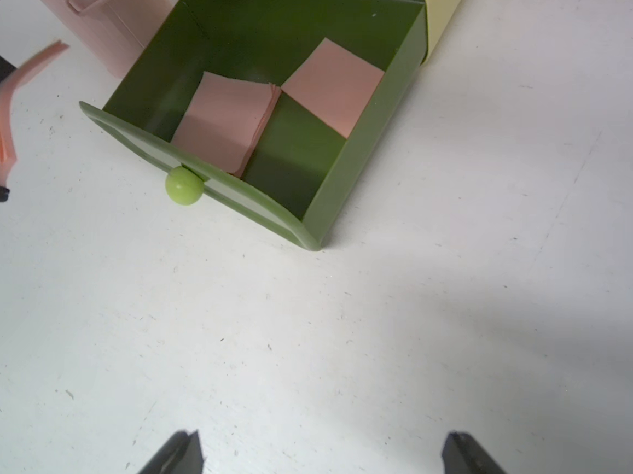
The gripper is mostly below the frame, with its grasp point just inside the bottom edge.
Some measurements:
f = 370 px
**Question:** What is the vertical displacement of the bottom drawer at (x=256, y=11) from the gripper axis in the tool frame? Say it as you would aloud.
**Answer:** up: one hundred thirteen millimetres

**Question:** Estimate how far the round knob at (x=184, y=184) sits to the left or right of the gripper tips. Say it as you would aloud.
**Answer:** left: eighty-three millimetres

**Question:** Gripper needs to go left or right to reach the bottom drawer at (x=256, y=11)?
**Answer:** left

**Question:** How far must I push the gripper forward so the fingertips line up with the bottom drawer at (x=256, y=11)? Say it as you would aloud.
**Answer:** three hundred sixteen millimetres

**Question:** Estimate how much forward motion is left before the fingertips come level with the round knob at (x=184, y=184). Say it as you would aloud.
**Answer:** one hundred fifty-nine millimetres

